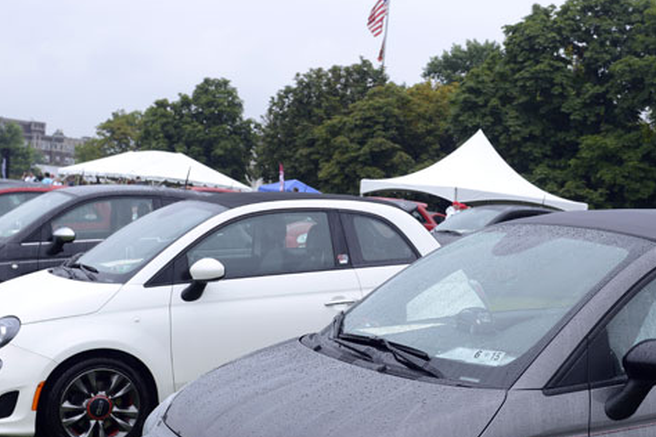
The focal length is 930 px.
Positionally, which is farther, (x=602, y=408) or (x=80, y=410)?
(x=80, y=410)

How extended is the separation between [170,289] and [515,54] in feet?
142

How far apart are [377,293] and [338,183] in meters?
53.9

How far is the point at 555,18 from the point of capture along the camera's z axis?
46.6 m

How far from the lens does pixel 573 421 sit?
9.93 feet

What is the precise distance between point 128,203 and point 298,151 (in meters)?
53.2

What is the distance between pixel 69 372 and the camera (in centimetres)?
606

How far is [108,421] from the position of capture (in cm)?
617

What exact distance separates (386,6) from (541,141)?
1107 centimetres

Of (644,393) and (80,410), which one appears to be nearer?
(644,393)

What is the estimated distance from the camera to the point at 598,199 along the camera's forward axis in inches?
1650

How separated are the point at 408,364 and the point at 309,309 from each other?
3086 mm

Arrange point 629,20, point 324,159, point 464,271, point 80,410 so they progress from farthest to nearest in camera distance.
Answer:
point 324,159 → point 629,20 → point 80,410 → point 464,271

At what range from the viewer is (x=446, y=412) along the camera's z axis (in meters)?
2.98

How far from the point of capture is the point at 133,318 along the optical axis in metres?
6.16

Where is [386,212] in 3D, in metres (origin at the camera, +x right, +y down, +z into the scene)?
(0.45, -0.05, 6.98)

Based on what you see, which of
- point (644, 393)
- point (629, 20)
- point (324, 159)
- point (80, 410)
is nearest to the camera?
point (644, 393)

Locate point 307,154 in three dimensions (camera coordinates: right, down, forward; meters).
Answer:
(-1.15, -4.12, 61.51)

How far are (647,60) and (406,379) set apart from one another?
42.7 meters

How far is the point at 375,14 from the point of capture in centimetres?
4023

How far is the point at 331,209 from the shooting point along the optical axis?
682 cm

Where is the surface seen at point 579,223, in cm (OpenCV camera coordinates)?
(109, 2, 394)

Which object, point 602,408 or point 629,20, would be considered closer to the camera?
point 602,408
